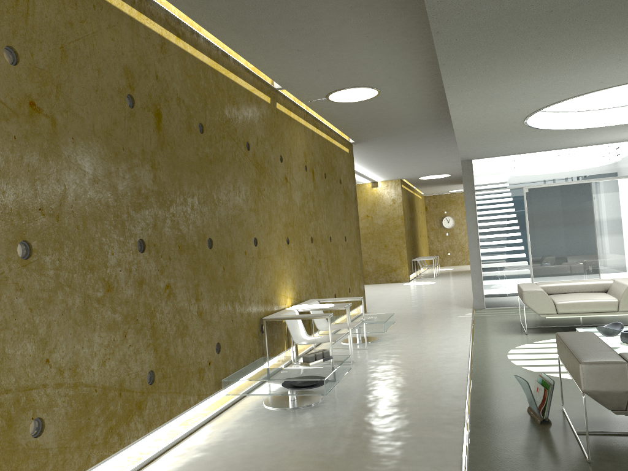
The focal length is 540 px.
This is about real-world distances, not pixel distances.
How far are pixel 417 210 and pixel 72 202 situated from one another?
19236 mm

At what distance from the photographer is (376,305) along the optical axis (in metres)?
11.7

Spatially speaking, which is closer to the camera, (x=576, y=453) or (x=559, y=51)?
(x=576, y=453)

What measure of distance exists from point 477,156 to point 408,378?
5361 millimetres

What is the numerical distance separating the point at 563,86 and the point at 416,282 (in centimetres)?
1210

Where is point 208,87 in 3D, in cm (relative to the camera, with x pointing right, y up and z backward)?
(-95, 133, -490)

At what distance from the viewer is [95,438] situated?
3138mm

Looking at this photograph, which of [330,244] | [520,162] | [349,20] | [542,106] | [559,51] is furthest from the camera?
[520,162]

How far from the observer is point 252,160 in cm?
574

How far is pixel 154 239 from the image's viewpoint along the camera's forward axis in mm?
3879

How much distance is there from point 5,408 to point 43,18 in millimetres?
2078

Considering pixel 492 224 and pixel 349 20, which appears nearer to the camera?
pixel 349 20

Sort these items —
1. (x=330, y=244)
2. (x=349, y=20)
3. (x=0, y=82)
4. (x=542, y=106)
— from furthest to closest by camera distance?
(x=330, y=244)
(x=542, y=106)
(x=349, y=20)
(x=0, y=82)

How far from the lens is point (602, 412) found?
389 centimetres

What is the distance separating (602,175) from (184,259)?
25.6 feet

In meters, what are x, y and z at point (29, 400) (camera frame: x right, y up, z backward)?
(-1.42, -0.82, -2.71)

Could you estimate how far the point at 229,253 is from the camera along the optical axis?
16.5 feet

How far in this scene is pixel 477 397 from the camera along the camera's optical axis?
14.8 feet

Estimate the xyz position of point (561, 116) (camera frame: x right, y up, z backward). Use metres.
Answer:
(3.42, 1.64, -7.51)

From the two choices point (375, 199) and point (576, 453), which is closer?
point (576, 453)

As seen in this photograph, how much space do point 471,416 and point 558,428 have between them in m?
0.61

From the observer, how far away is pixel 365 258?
1767 centimetres

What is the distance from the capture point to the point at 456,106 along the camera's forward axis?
5.72m
